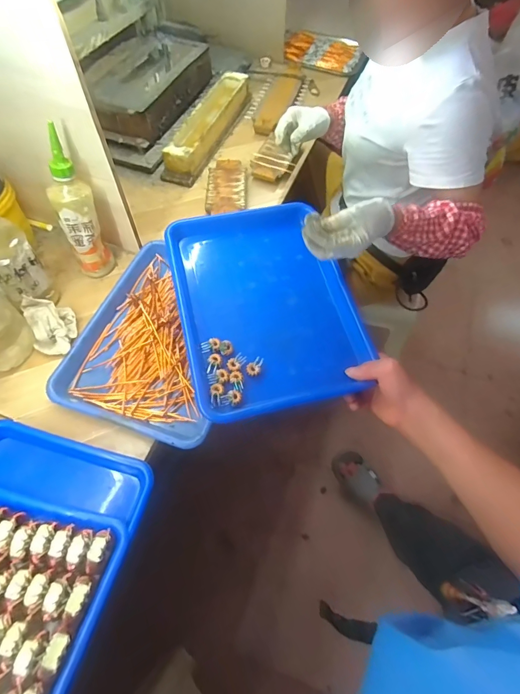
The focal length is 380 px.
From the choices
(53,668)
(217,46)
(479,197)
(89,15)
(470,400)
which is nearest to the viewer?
(53,668)

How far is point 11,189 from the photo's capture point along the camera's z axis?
66.8 cm

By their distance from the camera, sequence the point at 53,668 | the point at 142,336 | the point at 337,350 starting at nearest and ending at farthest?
the point at 53,668, the point at 337,350, the point at 142,336

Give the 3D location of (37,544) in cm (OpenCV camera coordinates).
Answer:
(-24.8, 21.9, 46.1)

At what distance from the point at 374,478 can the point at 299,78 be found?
1183 mm

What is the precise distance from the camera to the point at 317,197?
1.05 m

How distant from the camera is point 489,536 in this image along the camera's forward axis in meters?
0.45

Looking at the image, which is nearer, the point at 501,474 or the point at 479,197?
the point at 501,474

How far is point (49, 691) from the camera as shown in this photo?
407 millimetres

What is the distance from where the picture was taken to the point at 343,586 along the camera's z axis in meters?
1.14

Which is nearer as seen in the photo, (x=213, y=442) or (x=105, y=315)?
(x=105, y=315)

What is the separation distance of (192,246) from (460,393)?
1.21m

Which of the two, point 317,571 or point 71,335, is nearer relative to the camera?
point 71,335

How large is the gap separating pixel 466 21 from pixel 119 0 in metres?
0.81

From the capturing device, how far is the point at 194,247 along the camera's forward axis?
60.5 cm

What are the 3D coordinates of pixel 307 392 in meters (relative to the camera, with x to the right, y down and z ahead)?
(0.064, 0.059, 0.510)

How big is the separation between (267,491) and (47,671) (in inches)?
34.25

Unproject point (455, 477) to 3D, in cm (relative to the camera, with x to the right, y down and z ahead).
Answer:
(23.3, 15.4, 46.5)

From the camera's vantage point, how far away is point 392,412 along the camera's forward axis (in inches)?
19.74

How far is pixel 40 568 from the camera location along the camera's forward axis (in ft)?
1.54

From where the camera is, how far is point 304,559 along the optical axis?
1.19m

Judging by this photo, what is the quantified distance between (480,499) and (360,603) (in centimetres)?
83.0

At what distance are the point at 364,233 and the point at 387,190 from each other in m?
0.31
